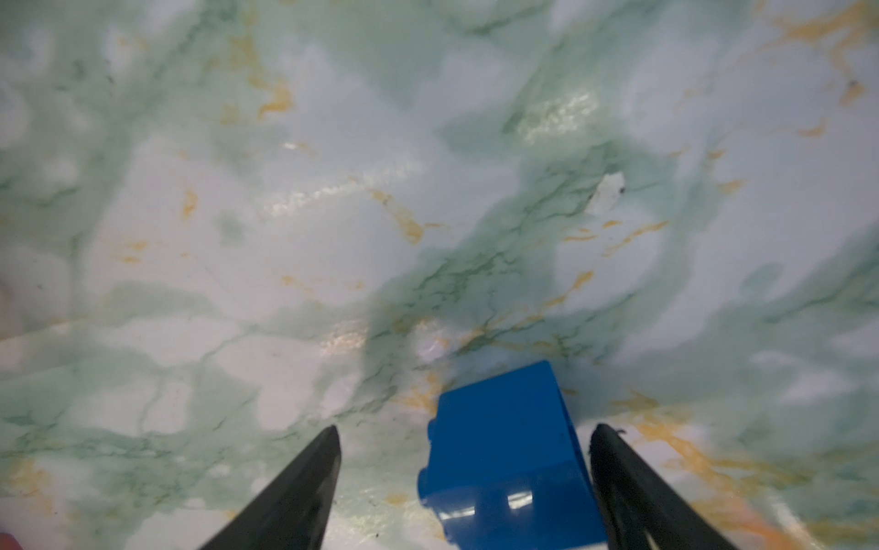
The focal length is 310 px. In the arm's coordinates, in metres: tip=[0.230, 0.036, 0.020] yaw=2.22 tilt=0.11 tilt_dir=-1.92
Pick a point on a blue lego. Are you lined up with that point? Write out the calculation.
Blue lego: pixel (504, 452)
Where the gripper would land: (460, 443)
Error right in the image ≈ 0.012 m
Error up in the image ≈ 0.014 m (measured parallel to the ground, though from here the point appears below the landing spot)
Image right, in the arm's axes = (cos(yaw), sin(yaw)) = (cos(2.22), sin(2.22)) = (-0.605, 0.797)
Image up, in the arm's axes = (-sin(yaw), cos(yaw)) = (-0.797, -0.605)
Move = error right × image right + error up × image up = 0.012 × (-0.605, 0.797) + 0.014 × (-0.797, -0.605) = (-0.018, 0.001) m
New position = tip + move = (0.230, 0.036) + (-0.018, 0.001) = (0.212, 0.037) m
Length of the move = √((-0.018)² + 0.001²) = 0.018 m
Lined up (within 0.02 m)? 0.018 < 0.02, so yes
